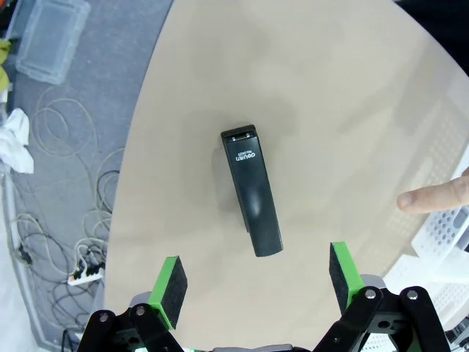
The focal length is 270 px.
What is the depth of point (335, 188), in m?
0.290
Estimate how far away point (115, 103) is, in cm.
105.9
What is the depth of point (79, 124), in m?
1.066
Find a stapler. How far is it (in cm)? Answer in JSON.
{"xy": [253, 191], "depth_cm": 22.0}
